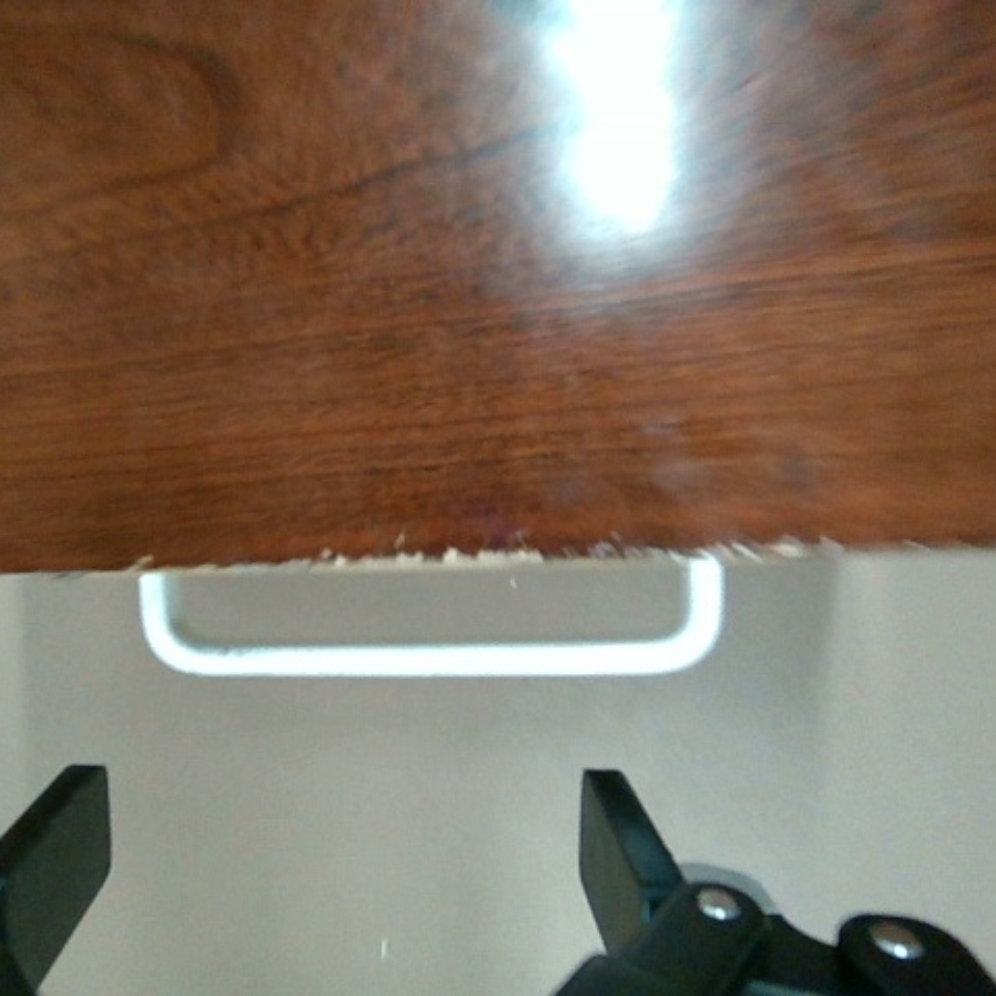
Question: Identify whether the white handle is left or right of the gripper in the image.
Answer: right

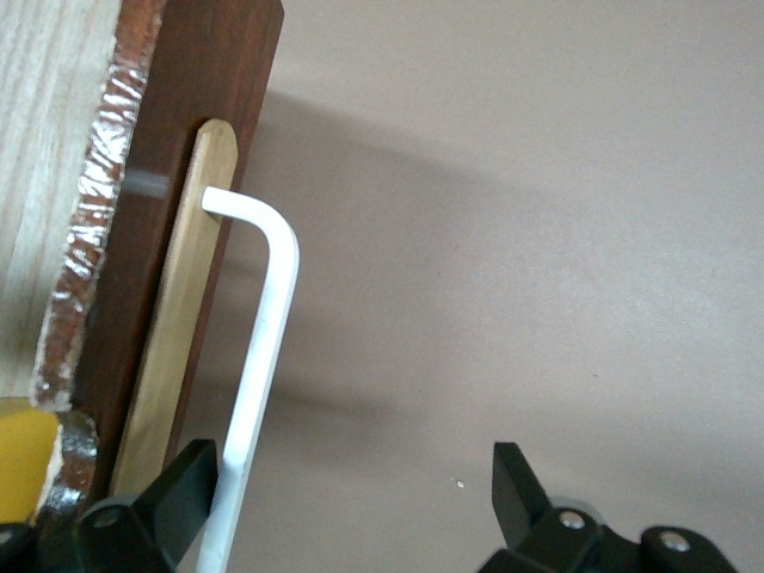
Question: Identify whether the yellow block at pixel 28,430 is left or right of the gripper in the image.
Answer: left

